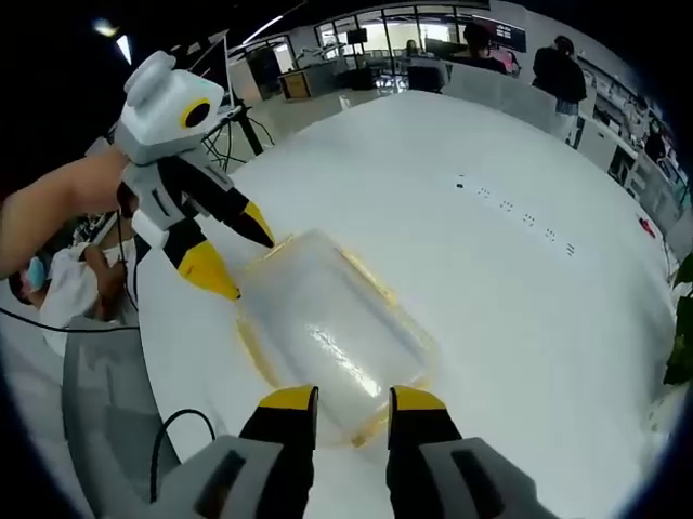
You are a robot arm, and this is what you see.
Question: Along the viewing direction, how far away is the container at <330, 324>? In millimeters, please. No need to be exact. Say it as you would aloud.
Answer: Two hundred thirty-nine millimetres

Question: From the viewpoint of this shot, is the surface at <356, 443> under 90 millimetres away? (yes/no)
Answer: No

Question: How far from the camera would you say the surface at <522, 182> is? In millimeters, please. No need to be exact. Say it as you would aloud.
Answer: Three hundred two millimetres

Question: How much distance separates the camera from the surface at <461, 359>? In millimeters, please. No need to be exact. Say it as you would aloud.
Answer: One hundred ninety-two millimetres

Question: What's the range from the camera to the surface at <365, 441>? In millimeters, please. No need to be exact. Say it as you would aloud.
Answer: One hundred sixty-nine millimetres

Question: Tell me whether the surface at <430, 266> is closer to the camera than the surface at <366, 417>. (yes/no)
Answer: No

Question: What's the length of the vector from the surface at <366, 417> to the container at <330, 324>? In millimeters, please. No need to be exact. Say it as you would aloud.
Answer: One hundred four millimetres

